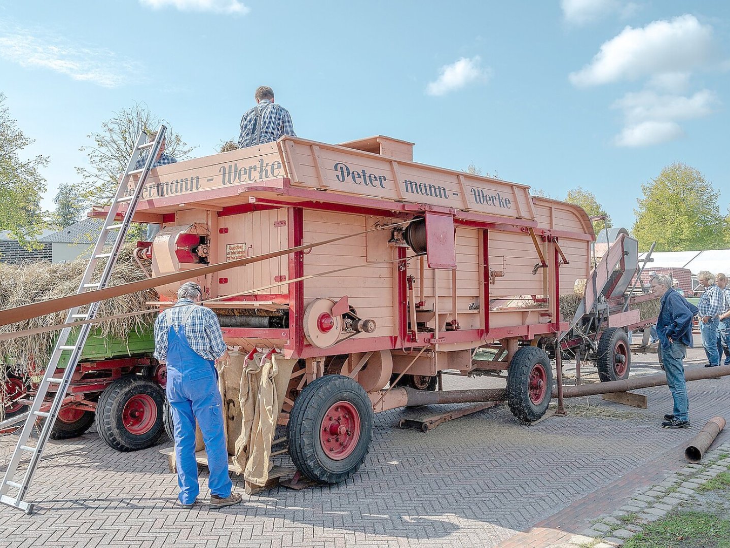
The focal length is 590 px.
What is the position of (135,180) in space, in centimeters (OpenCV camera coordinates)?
(-253, -103, 649)

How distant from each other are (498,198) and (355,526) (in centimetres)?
458

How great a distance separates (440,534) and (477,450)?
2.53 meters

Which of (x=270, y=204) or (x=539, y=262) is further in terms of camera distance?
(x=539, y=262)

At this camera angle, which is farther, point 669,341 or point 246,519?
point 669,341

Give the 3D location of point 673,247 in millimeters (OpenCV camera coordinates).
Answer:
(20872, -1803, 39584)

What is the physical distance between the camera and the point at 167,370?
5084mm

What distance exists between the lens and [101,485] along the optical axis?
5583mm

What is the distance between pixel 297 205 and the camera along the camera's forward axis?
538cm

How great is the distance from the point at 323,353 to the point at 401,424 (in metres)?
2.87

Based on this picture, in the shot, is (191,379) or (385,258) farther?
(385,258)

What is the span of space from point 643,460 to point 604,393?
2956 millimetres

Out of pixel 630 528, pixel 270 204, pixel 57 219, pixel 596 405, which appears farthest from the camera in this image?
pixel 57 219

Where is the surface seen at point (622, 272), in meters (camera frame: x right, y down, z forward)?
(5.09, -0.03, 11.56)

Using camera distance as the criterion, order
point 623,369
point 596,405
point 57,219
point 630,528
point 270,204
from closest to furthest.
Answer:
point 630,528 → point 270,204 → point 596,405 → point 623,369 → point 57,219

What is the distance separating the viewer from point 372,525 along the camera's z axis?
4.61 meters

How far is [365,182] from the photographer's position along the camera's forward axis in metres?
5.86

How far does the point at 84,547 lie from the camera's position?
4.22 metres

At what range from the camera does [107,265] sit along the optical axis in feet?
18.5

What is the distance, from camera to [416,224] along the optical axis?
6307 millimetres

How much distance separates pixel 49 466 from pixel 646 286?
13.5 meters

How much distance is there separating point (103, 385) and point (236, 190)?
10.7 feet

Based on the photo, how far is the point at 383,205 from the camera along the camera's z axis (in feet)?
19.0
